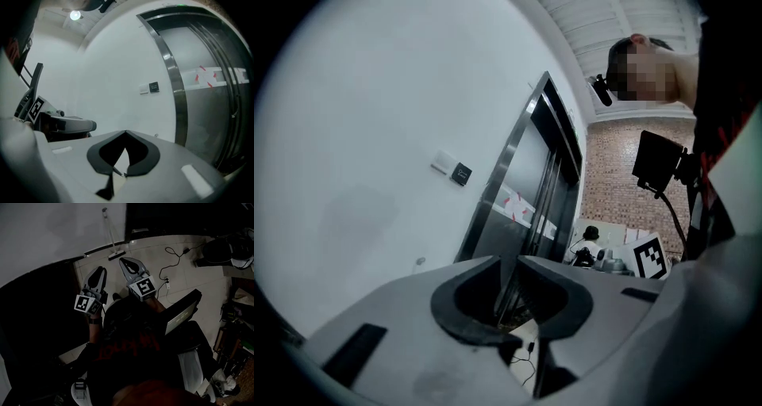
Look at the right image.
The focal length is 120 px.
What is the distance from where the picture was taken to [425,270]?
43.7 centimetres

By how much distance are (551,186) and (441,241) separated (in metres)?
1.465

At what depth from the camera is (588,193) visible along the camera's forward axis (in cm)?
245.1

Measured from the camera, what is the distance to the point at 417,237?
420 millimetres

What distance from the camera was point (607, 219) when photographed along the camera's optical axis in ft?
6.621

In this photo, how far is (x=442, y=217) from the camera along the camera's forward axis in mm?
502

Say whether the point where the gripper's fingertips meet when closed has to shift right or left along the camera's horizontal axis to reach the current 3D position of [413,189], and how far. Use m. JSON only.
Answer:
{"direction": "left", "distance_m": 0.385}

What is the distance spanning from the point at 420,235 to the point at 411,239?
0.127 feet

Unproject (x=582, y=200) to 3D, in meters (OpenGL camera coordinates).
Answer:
(1.675, 0.017, -2.470)

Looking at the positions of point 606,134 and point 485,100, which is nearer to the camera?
point 485,100

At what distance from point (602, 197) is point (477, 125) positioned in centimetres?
278.9

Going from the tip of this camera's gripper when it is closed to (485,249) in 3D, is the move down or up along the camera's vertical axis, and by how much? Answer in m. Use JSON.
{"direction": "down", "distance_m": 0.315}

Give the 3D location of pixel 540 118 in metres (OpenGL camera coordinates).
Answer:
(0.381, 1.010, -1.240)

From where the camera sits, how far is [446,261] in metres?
0.517

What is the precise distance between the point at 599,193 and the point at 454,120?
293.0cm

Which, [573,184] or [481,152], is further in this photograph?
[573,184]

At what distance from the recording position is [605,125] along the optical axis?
2741 mm

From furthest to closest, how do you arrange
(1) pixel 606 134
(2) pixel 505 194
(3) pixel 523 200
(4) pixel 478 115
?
(1) pixel 606 134, (3) pixel 523 200, (2) pixel 505 194, (4) pixel 478 115

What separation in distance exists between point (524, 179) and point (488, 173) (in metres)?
0.587

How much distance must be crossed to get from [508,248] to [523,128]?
1.034 meters

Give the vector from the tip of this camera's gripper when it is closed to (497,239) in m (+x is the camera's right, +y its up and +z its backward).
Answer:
(-0.100, -0.258, -0.859)

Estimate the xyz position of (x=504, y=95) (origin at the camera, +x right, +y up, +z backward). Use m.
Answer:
(-0.028, 0.770, -0.698)

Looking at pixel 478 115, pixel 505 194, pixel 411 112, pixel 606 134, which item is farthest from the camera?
pixel 606 134

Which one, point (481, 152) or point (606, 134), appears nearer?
point (481, 152)

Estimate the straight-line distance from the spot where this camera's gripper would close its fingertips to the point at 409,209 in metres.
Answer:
0.493

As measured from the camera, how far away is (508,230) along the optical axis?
42.06 inches

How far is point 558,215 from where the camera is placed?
1.931 metres
